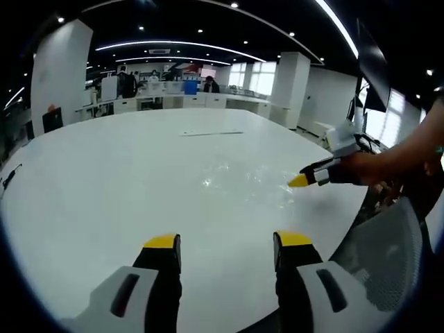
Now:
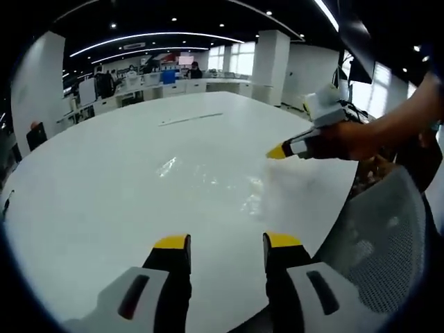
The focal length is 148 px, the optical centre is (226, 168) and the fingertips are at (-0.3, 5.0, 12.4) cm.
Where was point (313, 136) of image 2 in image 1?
[333, 165]
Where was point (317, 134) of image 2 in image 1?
[337, 163]
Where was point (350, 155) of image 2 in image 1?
[361, 181]
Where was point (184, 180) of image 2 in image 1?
[199, 191]
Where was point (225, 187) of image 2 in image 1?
[238, 202]
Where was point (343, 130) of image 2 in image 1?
[356, 159]
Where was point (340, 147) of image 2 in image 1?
[353, 175]
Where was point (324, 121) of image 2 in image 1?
[341, 152]
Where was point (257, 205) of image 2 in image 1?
[269, 220]
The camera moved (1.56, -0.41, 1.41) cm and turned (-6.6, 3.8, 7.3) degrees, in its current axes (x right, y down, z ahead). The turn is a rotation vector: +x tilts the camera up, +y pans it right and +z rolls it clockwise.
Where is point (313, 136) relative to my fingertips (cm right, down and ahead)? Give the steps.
Same point in image 1: (333, 165)
Lens distortion: too large to triangulate
Depth ≈ 23.1 cm
Right of the camera ≈ 15.8 cm
Down from the camera ≈ -5.9 cm
Offset = (right, down, depth) − fingertips = (15.8, -5.9, 23.1) − (-0.3, 5.0, 12.4) = (16.1, -10.9, 10.7) cm
Would the fingertips close on that exact spot? no
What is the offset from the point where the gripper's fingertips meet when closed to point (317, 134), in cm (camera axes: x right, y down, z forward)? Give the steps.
Same point in image 1: (337, 163)
Lens distortion: too large to triangulate
Depth ≈ 22.6 cm
Right of the camera ≈ 16.5 cm
Down from the camera ≈ -6.1 cm
Offset = (right, down, depth) − fingertips = (16.5, -6.1, 22.6) − (-0.3, 5.0, 12.4) = (16.8, -11.1, 10.2) cm
Would the fingertips close on that exact spot? no
